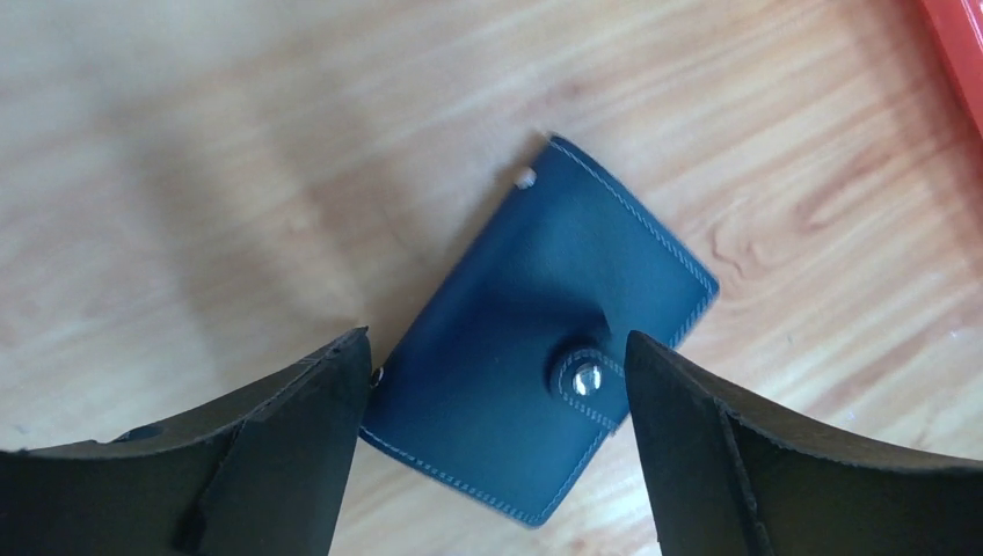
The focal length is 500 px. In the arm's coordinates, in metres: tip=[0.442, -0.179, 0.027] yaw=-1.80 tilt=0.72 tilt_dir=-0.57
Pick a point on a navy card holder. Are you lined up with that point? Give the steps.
Navy card holder: pixel (496, 410)
Where the gripper would land if it went straight down: (492, 338)
Gap right in the image ≈ 0.002 m
Gap up in the image ≈ -0.024 m
Image right, in the arm's axes = (cos(yaw), sin(yaw)) = (cos(-1.80), sin(-1.80)) = (-0.227, -0.974)
Image up, in the arm's axes = (-sin(yaw), cos(yaw)) = (0.974, -0.227)
Move = gap right × image right + gap up × image up = 0.002 × (-0.227, -0.974) + (-0.024) × (0.974, -0.227) = (-0.024, 0.004) m
Goal = tip + move = (0.442, -0.179) + (-0.024, 0.004) = (0.418, -0.175) m
Length of the move = √((-0.024)² + 0.004²) = 0.024 m
Lined up (within 0.02 m)? 0.024 ≥ 0.02, so no
